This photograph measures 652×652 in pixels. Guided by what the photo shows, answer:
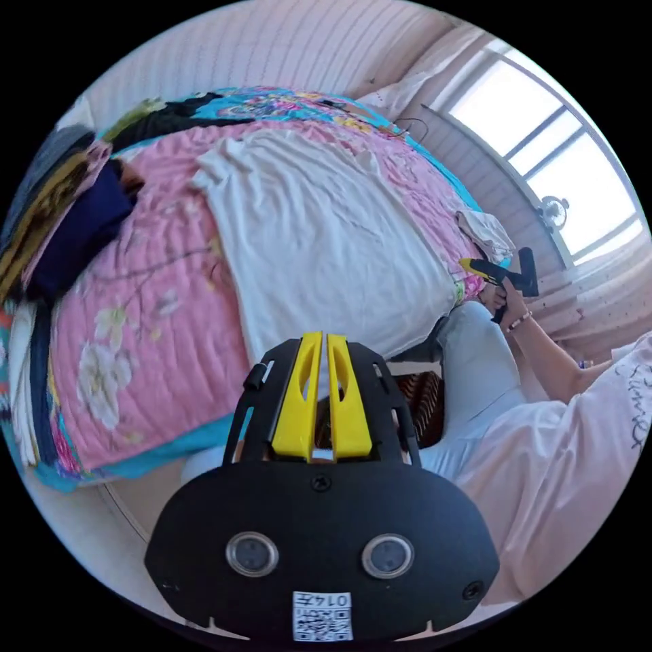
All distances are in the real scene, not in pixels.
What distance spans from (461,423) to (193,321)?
1.715 feet

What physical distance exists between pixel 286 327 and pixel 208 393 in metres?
0.147

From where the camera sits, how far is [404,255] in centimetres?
39.7

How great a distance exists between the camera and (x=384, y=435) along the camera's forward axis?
64mm

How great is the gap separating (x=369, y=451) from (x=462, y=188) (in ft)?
4.878

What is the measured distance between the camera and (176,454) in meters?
0.204

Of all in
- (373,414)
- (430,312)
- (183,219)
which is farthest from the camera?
(430,312)

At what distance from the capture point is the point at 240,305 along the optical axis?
10.11 inches

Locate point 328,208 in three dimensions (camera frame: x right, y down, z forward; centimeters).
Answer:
(-0.2, -26.6, 36.2)

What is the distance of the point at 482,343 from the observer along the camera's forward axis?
39.2cm

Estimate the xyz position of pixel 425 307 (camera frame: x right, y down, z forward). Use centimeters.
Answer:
(21.6, -5.7, 39.6)

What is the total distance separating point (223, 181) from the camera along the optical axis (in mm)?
286

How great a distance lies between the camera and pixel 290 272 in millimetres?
295

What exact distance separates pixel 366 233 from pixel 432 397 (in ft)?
1.347

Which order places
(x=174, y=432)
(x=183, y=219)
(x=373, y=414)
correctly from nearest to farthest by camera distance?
(x=373, y=414) → (x=174, y=432) → (x=183, y=219)

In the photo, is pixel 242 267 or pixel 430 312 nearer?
pixel 242 267

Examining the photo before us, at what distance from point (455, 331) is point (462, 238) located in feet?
1.251

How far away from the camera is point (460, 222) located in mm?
600

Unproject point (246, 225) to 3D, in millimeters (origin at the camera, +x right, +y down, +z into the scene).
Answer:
(-143, -185, 285)

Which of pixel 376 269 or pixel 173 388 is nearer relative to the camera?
pixel 173 388

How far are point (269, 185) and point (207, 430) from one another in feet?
1.552

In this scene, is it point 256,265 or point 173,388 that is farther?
point 256,265

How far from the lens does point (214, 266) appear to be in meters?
0.256
